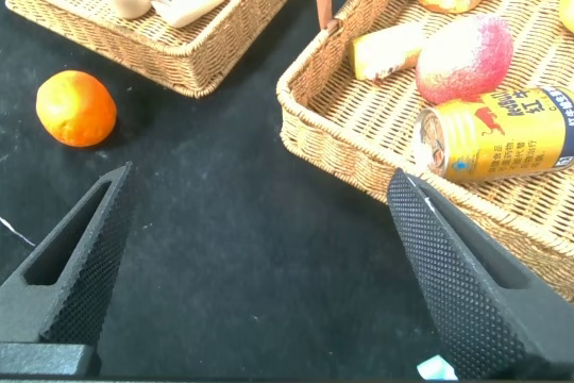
need width of the round orange Answer: about 7.0 cm
Find the distance between the round orange and the camera. Answer: about 32.5 cm
